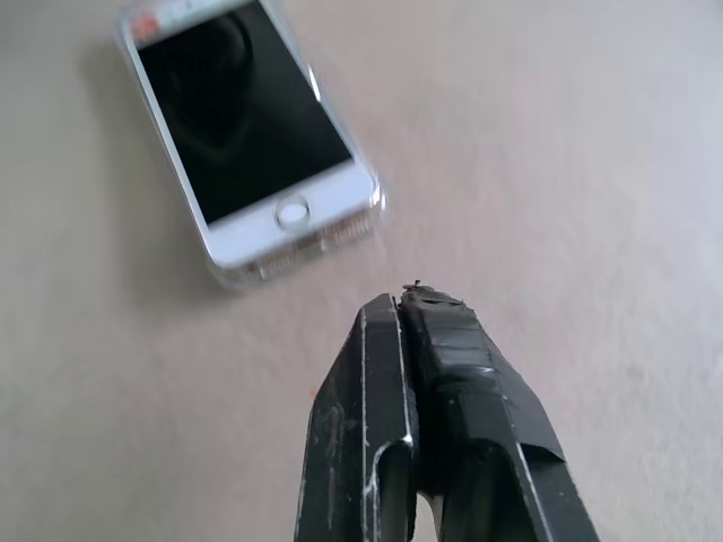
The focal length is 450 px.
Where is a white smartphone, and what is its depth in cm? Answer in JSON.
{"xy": [279, 186], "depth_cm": 14.3}
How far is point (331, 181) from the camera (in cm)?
14.2
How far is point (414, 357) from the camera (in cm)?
7.1
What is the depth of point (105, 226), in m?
0.15
